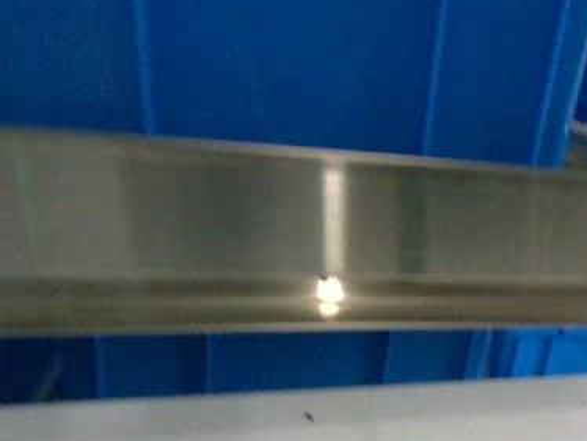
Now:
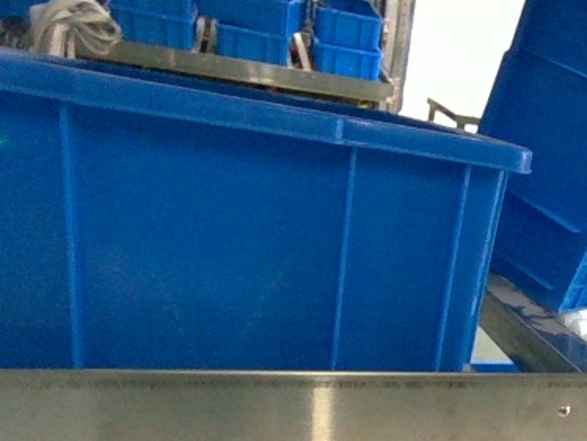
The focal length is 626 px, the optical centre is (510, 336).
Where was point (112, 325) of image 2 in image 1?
[185, 99]
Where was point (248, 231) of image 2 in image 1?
out of view
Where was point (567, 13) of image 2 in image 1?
out of view
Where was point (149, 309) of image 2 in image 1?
[226, 82]
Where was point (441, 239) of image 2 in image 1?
[545, 14]
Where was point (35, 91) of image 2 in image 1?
out of view
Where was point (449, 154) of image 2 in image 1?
out of view
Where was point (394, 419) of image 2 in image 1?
[492, 222]
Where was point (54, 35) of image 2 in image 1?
out of view
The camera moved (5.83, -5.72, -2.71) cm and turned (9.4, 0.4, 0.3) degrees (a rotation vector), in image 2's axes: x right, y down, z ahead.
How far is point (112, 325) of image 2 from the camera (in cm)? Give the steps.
Match in image 1: (185, 99)
Lens distortion: small
With the camera's turn undone = (185, 99) rotated by (-9.4, -0.4, -0.3) degrees = (194, 211)
Parallax in y = 211 - 325 = -114 px
Pixels from centre = 211 - 336 = -125 px
Depth = (focal length * move down - pixels from centre * move ahead) / parallax = (626 * (-5.72) - (-125) * (-2.71)) / (-114) = (-3580.72 - 338.75) / (-114) = -3919.47 / (-114) = 34.4 cm
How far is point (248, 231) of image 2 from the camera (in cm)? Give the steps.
Match in image 1: out of view, so can't triangulate
Depth ~ 34.0 cm
